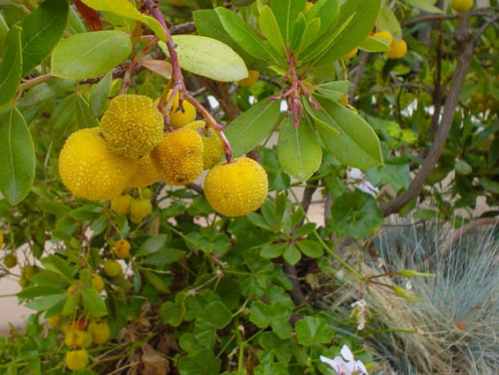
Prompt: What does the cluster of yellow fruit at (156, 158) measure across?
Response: 2.7 in

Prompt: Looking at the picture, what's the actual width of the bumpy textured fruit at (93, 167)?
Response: 1.0 in

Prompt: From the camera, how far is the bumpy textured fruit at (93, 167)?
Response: 8.6 in

